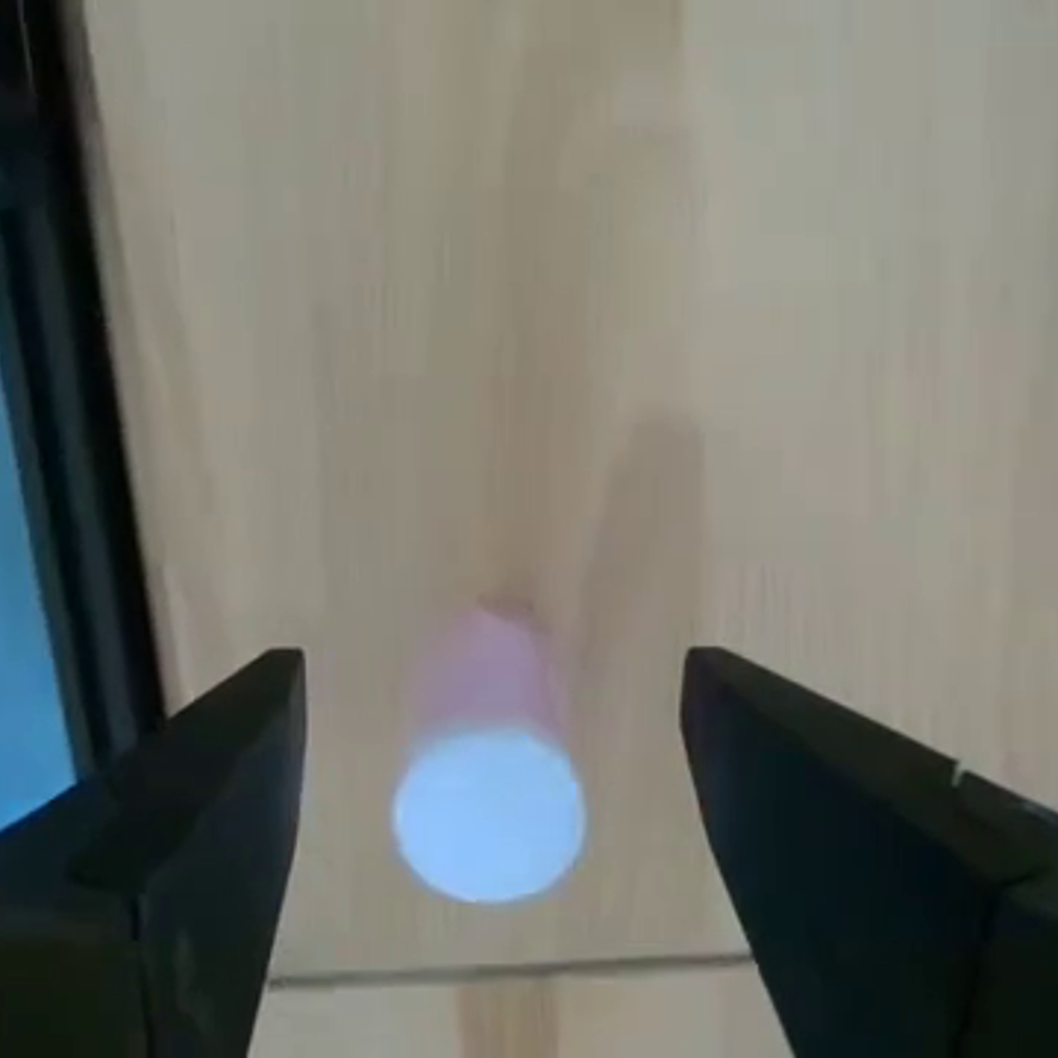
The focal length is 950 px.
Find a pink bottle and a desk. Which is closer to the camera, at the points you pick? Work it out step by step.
Pink bottle: at (489, 771), depth ≈ 13.0 cm
Desk: at (900, 351), depth ≈ 16.9 cm
Comparison: 13.0 < 16.9
Closer: pink bottle
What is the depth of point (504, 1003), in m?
0.262
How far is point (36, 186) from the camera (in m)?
0.191
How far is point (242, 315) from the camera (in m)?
0.178
